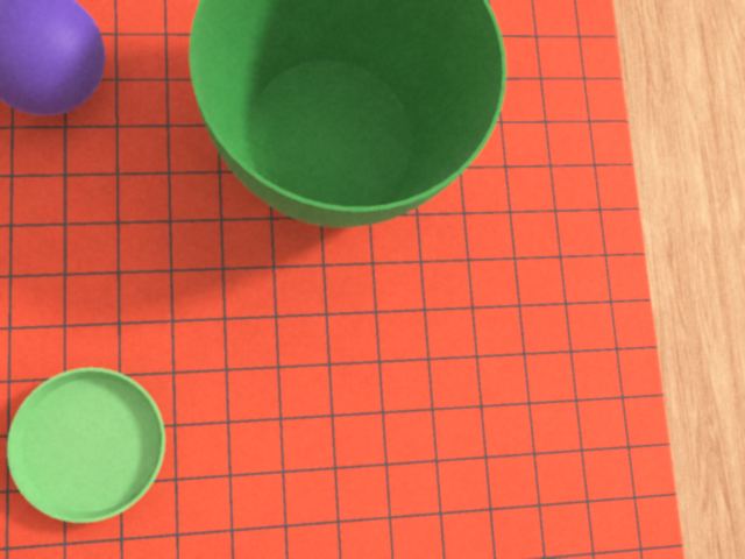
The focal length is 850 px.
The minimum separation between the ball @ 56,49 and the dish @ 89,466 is 88 mm.
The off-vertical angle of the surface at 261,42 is 19 deg.
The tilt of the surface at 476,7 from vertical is 2 deg.
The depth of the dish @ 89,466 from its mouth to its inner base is 7 mm.
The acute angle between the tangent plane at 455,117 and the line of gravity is 15 deg.
